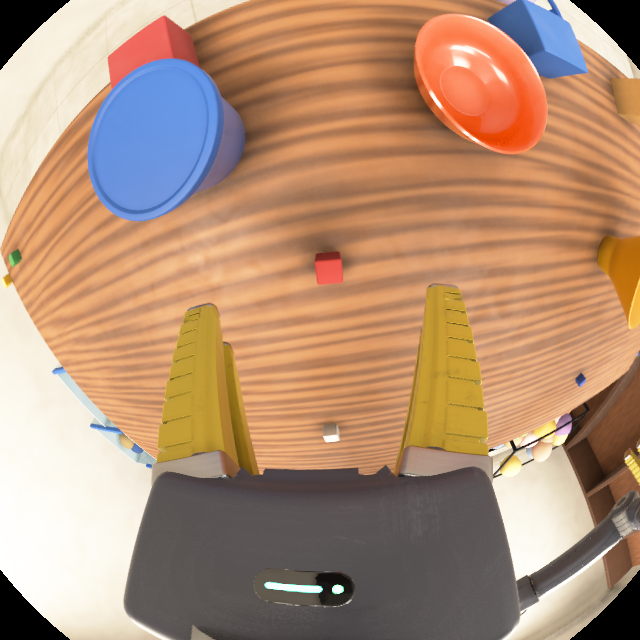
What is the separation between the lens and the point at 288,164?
0.167 meters

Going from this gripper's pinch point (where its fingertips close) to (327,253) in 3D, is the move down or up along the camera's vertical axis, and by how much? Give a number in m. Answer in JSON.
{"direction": "up", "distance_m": 0.059}

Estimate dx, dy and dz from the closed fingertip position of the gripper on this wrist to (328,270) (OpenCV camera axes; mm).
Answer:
(6, -42, 49)

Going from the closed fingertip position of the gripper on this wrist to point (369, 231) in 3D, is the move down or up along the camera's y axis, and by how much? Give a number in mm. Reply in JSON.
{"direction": "up", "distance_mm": 78}

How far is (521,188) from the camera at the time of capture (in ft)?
0.521

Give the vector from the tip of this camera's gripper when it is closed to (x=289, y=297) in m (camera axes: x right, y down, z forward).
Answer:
(-0.031, -0.023, 0.089)

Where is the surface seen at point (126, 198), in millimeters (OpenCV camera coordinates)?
(-120, -75, 105)

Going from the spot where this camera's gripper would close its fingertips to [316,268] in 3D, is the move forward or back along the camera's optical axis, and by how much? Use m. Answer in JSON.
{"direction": "forward", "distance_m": 0.049}

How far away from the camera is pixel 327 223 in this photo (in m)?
0.195

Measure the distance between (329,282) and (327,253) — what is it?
0.026 metres

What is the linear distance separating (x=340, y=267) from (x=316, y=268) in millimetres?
19

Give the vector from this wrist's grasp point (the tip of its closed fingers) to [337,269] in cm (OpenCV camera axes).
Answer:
(1.3, -4.3, 4.8)

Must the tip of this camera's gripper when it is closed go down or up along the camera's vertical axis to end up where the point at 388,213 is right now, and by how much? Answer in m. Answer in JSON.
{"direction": "up", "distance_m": 0.092}

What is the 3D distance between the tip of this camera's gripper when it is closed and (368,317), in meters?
0.111

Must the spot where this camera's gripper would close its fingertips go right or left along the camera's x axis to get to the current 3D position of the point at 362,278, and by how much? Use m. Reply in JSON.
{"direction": "right", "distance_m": 0.038}

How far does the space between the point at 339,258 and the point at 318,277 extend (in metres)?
0.024

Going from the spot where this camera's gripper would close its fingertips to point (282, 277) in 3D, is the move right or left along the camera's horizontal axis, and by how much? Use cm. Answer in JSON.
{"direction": "left", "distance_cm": 3.6}

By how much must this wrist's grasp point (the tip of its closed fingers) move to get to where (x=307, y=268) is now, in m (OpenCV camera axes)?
(-0.013, -0.048, 0.072)

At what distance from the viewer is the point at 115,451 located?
1.601 meters

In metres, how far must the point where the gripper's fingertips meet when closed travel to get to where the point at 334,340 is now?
0.120
